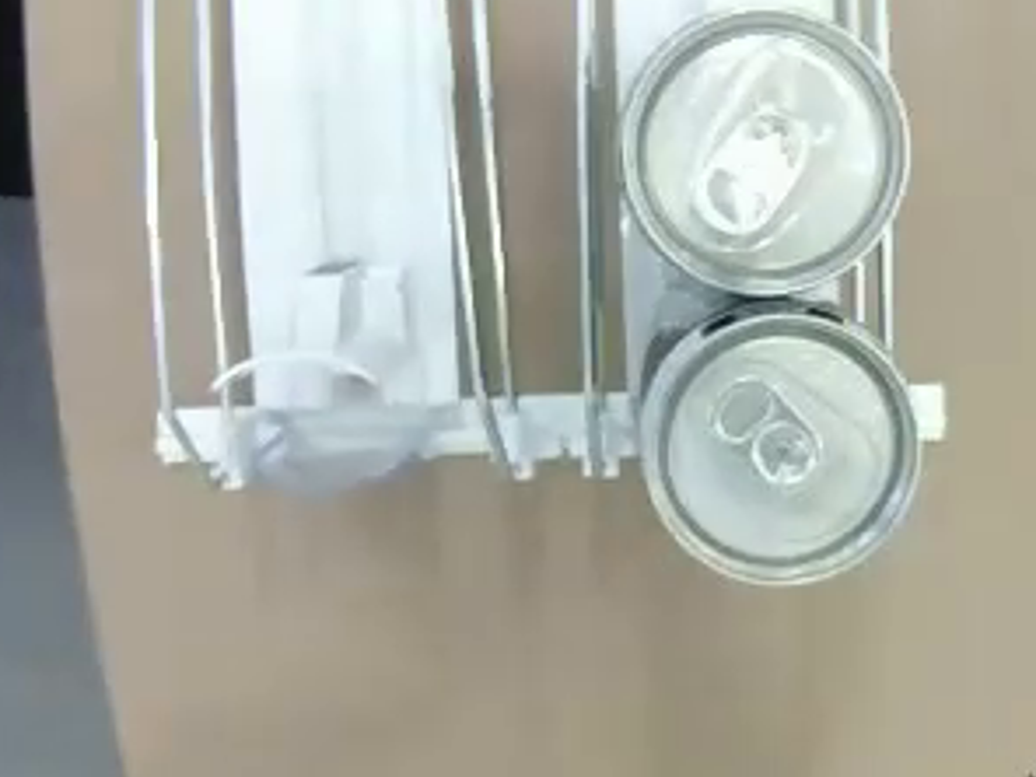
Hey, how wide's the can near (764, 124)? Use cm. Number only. 5.4
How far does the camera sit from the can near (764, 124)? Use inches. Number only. 9.0
